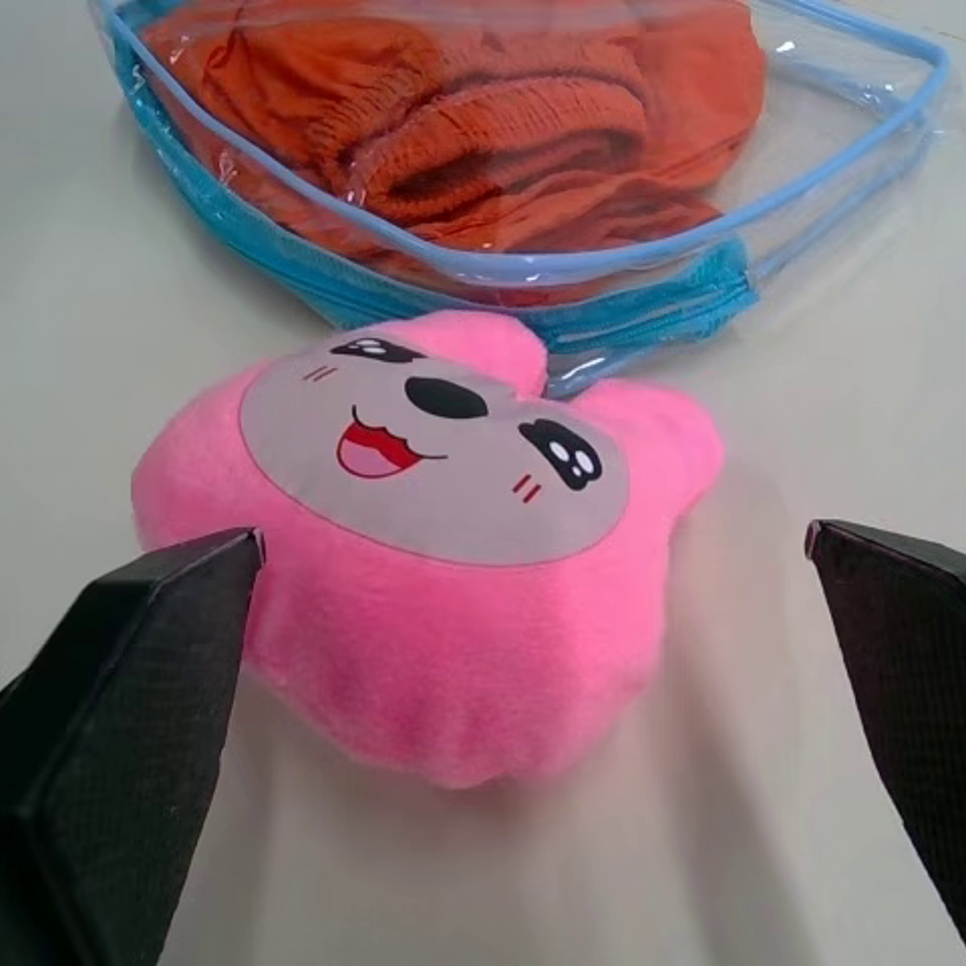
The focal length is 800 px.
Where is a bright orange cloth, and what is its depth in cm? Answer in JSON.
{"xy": [572, 125], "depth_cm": 21.0}
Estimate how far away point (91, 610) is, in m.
0.070
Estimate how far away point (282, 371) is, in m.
0.125
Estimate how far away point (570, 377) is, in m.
0.186
